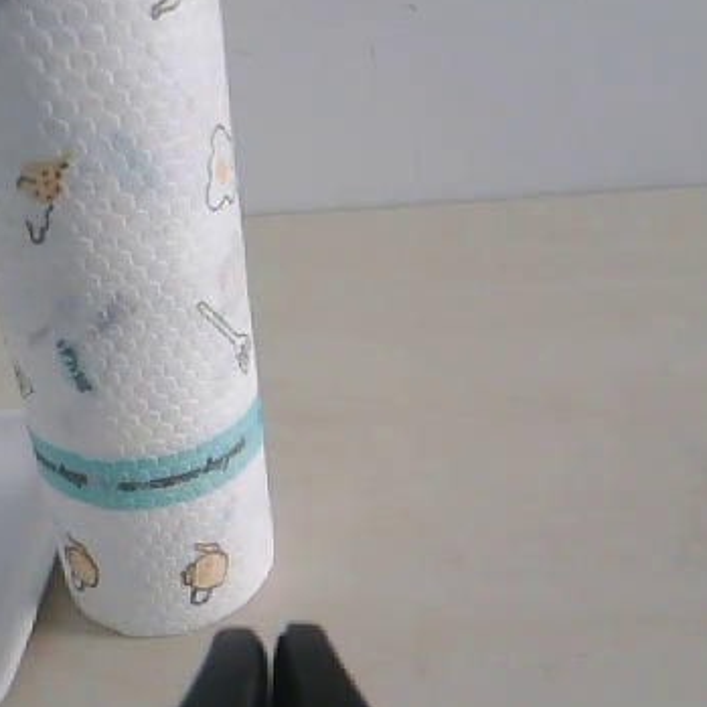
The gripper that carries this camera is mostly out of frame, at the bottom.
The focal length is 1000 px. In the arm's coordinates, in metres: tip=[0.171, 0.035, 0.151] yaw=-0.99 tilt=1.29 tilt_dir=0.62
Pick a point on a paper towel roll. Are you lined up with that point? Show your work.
Paper towel roll: at (84, 94)
Going straight down, the gripper lands: below the picture
Offset right in the picture ≈ -0.046 m
Offset up in the picture ≈ 0.182 m
Picture right, in the arm's axes = (cos(yaw), sin(yaw)) = (cos(-0.99), sin(-0.99)) = (0.549, -0.836)
Picture up, in the arm's axes = (-sin(yaw), cos(yaw)) = (0.836, 0.549)
Move = offset right × picture right + offset up × picture up = -0.046 × (0.549, -0.836) + 0.182 × (0.836, 0.549) = (0.127, 0.138) m
Target = tip + move = (0.171, 0.035) + (0.127, 0.138) = (0.298, 0.173) m
Distance to move = √(0.127² + 0.138²) = 0.188 m
Lined up (within 0.02 m)? 0.188 ≥ 0.02, so no
